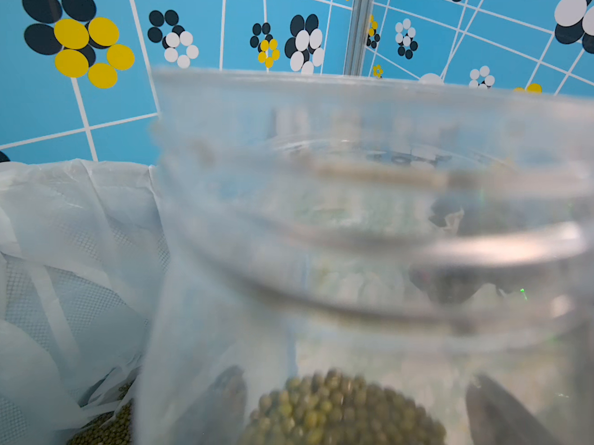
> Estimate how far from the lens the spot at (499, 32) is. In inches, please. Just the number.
21.0
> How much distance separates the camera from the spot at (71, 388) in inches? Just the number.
15.2
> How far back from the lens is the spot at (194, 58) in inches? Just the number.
21.1
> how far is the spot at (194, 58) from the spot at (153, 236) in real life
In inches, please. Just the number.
14.1
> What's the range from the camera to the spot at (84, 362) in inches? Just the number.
15.2
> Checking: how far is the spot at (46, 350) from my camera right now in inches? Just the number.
13.6
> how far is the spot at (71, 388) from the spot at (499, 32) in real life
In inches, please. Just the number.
33.5
